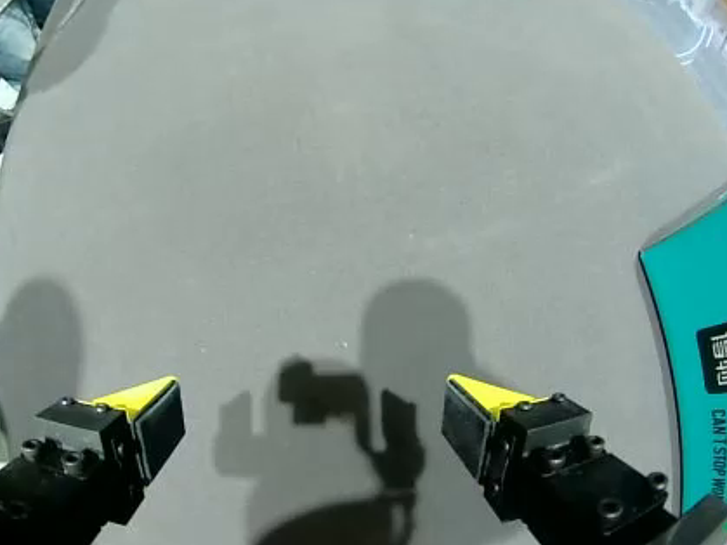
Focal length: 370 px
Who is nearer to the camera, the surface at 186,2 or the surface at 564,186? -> surface at 564,186
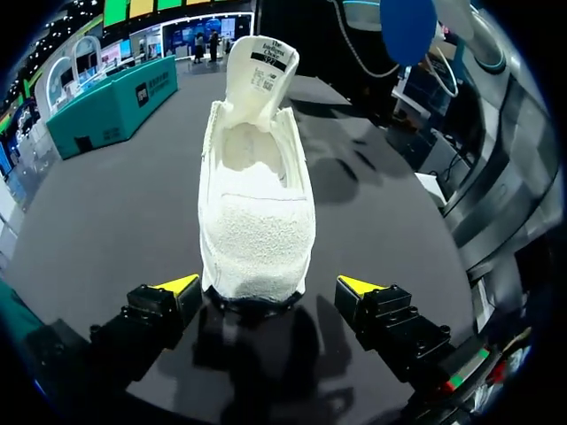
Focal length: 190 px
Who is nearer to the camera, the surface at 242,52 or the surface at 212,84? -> surface at 242,52
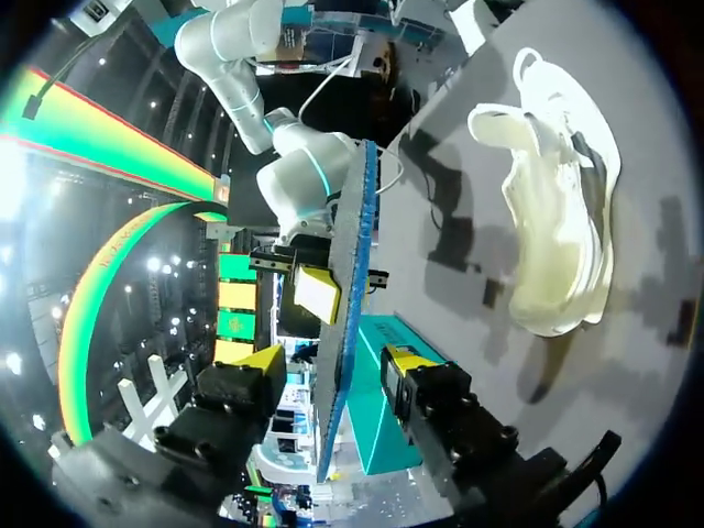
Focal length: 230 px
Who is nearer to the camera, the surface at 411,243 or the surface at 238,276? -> surface at 411,243
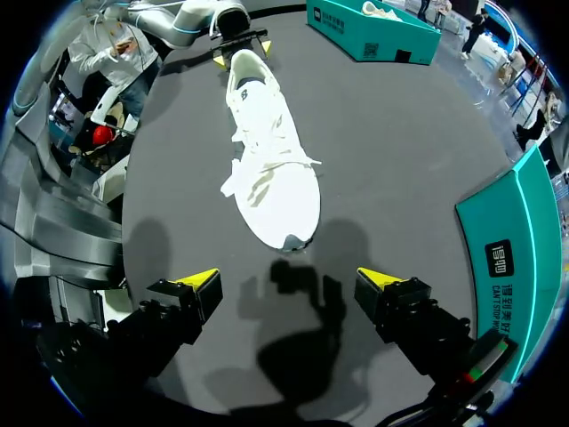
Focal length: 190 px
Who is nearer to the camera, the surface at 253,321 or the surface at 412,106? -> surface at 253,321
